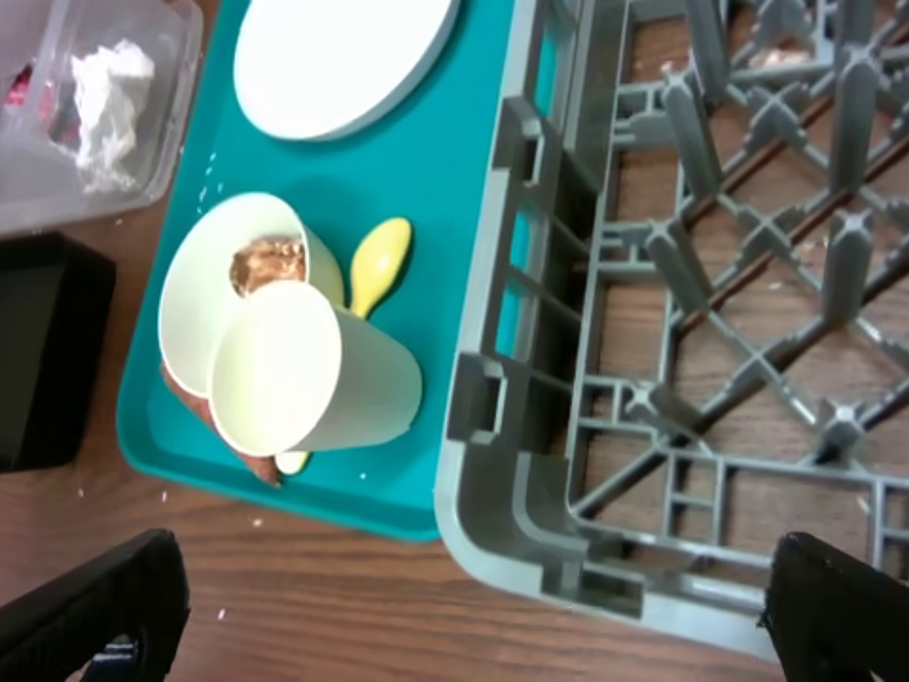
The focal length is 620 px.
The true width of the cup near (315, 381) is 3 inches.
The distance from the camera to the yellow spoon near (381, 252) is 14 inches.
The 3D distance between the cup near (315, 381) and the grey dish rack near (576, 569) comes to 5 inches.
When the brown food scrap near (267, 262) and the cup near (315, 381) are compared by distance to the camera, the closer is the cup.
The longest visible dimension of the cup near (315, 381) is 4 inches.
